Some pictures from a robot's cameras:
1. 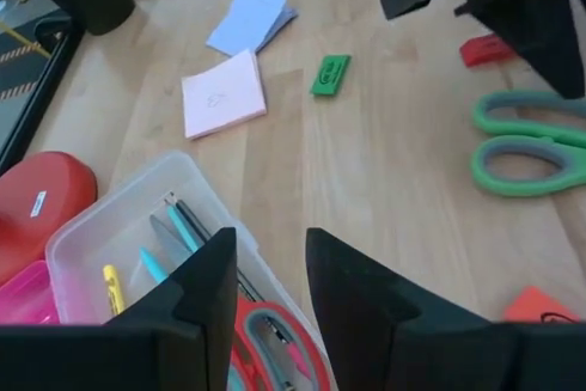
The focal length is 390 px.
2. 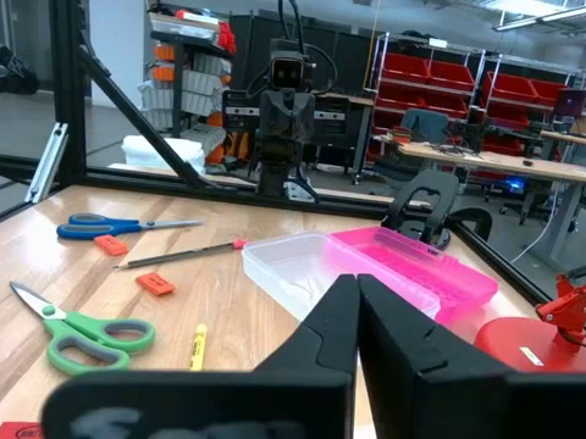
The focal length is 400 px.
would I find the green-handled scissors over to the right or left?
left
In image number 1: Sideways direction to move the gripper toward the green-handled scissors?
right
